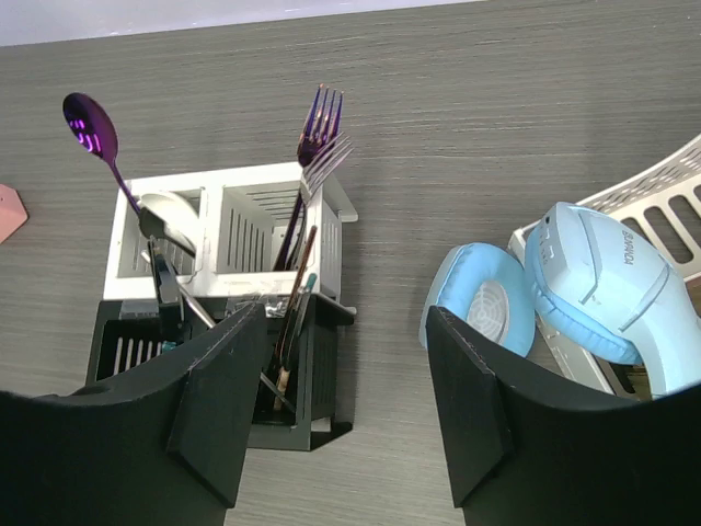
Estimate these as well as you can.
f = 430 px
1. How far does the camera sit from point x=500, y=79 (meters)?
0.463 m
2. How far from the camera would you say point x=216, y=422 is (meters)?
0.097 m
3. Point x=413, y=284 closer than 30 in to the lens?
yes
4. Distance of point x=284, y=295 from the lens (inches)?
12.3 in
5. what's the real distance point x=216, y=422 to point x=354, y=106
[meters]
0.454 m
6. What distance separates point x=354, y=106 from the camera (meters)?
0.494 m
